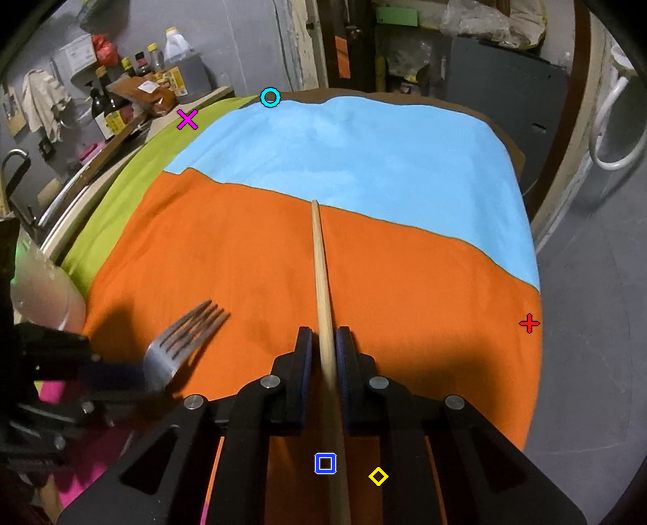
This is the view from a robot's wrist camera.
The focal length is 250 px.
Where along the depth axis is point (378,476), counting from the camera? 7.8 centimetres
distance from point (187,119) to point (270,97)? 16.2 centimetres
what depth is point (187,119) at 33.1 centimetres
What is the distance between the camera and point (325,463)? 8.0 centimetres
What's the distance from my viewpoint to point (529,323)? 10.1 centimetres
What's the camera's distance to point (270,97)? 30.3 centimetres
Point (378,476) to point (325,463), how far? 2.6 centimetres
